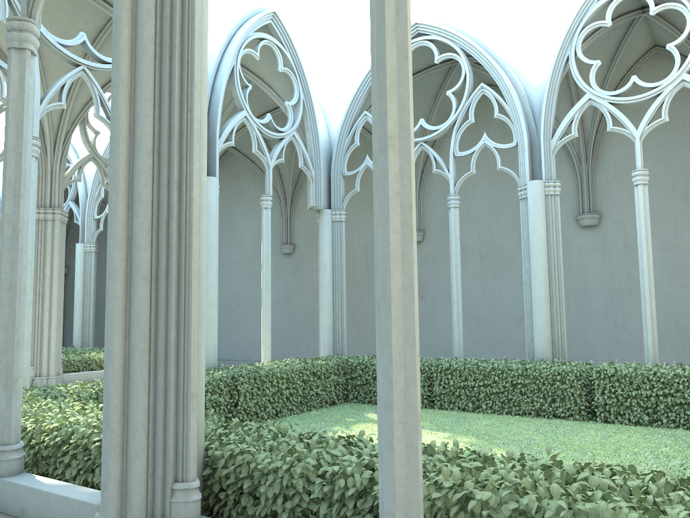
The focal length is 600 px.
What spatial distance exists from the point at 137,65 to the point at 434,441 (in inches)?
112

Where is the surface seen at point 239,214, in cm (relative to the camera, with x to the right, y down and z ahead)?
(-365, -155, 2069)

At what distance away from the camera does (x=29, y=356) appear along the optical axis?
7.54 meters

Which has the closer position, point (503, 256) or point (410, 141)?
point (410, 141)

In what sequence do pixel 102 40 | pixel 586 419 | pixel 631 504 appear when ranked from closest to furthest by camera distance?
pixel 631 504
pixel 586 419
pixel 102 40

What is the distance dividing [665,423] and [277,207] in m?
13.7

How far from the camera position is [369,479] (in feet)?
10.3

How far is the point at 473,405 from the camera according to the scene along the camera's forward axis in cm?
1016

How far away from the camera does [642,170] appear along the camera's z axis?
9818 millimetres

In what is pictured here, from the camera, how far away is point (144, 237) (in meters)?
3.41

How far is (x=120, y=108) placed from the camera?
3457 mm

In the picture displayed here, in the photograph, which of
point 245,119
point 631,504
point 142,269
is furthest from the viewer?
point 245,119

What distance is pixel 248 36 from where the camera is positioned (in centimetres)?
1127

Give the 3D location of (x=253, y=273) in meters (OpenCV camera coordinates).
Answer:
(-3.07, 0.49, 20.12)

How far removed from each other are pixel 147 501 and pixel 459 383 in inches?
299

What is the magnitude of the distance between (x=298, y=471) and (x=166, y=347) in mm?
1017

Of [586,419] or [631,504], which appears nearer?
[631,504]

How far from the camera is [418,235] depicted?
1658 cm

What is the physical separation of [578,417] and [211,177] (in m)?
6.95

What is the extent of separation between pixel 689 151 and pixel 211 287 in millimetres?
10753

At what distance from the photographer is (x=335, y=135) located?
13876mm

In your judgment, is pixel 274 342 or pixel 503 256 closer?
pixel 503 256

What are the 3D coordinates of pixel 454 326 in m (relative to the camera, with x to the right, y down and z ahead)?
(2.10, 1.30, 11.46)
